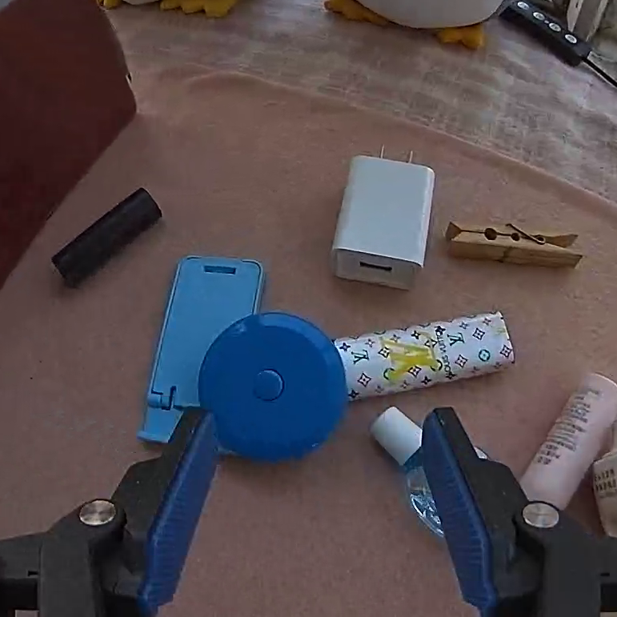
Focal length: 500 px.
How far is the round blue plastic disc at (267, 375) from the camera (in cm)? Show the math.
Physical span ≈ 4.9 cm
Edges: (239, 321), (307, 453)
Apparent span = √((307 − 239)² + (453 − 321)²) = 148 px
Depth = focal length × physical span / apparent span = 500 × 4.9 / 148 = 16.6 cm
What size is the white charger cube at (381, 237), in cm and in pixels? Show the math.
Physical span ≈ 5.2 cm
Edges: (373, 283), (395, 160)
Apparent span = √((395 − 373)² + (283 − 160)²) = 125 px
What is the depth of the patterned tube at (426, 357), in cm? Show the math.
Physical span ≈ 2.2 cm
Edges: (420, 325), (431, 385)
Apparent span = √((431 − 420)² + (385 − 325)²) = 61 px
Depth = focal length × physical span / apparent span = 500 × 2.2 / 61 = 18.0 cm
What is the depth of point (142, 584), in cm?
6.4
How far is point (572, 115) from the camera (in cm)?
24.8
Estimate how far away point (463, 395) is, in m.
0.177
